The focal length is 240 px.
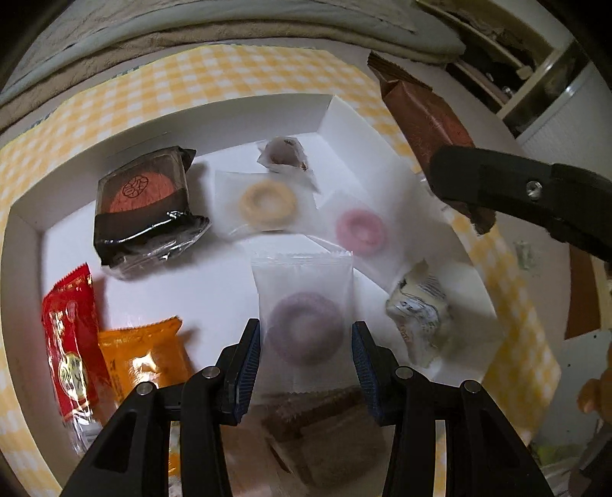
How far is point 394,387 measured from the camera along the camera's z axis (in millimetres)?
72

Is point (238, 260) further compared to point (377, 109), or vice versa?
point (377, 109)

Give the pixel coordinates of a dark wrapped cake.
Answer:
[145,207]

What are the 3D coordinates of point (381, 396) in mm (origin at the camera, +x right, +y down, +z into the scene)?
(26, 43, 69)

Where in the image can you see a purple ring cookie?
(304, 302)

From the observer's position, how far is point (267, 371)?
0.106 metres

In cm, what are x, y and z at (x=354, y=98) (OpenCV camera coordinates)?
(7.2, -23.4, 27.2)

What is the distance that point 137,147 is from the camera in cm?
12.3

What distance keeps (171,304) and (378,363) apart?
0.117 m

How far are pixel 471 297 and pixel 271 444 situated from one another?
0.597ft

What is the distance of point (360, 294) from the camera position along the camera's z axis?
0.534 ft

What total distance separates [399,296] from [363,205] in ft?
0.264

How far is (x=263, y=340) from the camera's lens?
11.1 centimetres

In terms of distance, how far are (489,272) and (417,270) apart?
0.123m

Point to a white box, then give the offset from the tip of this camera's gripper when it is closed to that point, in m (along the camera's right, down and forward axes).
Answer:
(321, 115), offset (0.018, -0.175, 0.061)

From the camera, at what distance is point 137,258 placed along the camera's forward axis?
4.50 inches

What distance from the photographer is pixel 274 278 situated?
123 millimetres

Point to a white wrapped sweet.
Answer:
(421, 314)

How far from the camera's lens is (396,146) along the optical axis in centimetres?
24.9

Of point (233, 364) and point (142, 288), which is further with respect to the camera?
point (142, 288)

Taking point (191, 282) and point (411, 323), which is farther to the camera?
point (411, 323)
